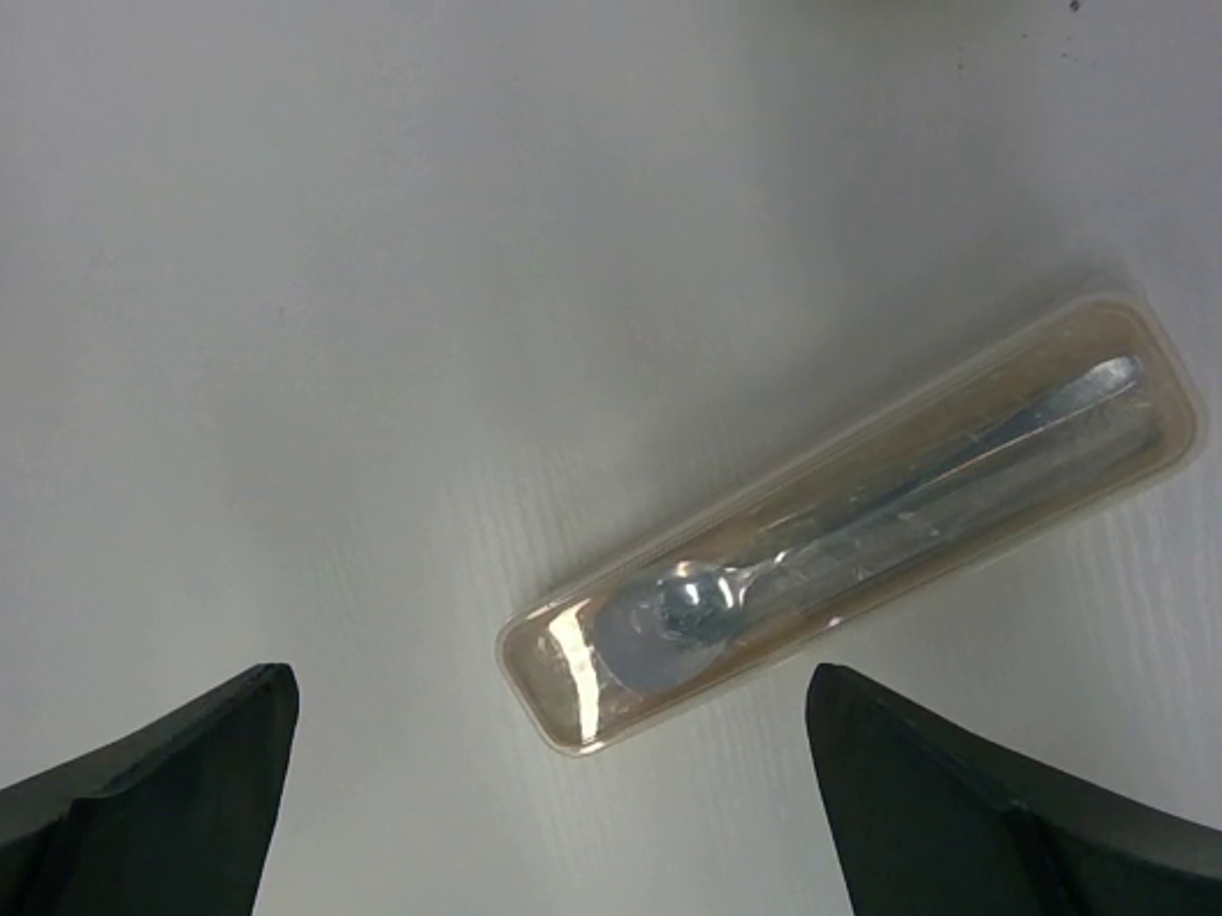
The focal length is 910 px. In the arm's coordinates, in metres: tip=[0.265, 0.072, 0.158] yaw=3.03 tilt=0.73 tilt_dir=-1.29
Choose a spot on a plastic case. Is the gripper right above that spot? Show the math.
Plastic case: pixel (1072, 411)
Spot straight below the gripper: (698, 545)
Offset right in the image ~ 0.096 m
Offset up in the image ~ 0.040 m
Image right, in the arm's axes = (cos(yaw), sin(yaw)) = (cos(3.03), sin(3.03)) = (-0.994, 0.111)
Image up, in the arm's axes = (-sin(yaw), cos(yaw)) = (-0.111, -0.994)
Move = offset right * image right + offset up * image up = 0.096 * (-0.994, 0.111) + 0.040 * (-0.111, -0.994) = (-0.100, -0.029) m
Target = tip + move = (0.265, 0.072) + (-0.100, -0.029) = (0.165, 0.043) m
Distance to move = sqrt((-0.100)**2 + (-0.029)**2) = 0.104 m
Lined up (within 0.02 m)? 0.104 >= 0.02, so no
